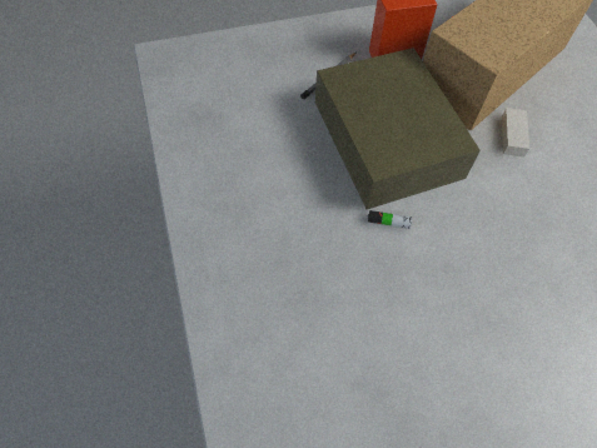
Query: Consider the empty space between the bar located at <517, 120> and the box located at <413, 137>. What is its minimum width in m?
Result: About 0.068 m.
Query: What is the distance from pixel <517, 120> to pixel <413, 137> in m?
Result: About 0.175 m.
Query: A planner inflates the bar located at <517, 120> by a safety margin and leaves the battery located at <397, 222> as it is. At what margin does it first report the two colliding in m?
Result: About 0.169 m.
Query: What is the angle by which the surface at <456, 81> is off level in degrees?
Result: About 90°.
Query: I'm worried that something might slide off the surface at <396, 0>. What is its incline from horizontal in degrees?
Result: About 0°.
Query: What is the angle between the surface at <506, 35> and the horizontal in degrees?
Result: About 0°.
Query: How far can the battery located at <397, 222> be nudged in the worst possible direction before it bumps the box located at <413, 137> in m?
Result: About 0.006 m.
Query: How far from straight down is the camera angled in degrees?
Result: About 28°.
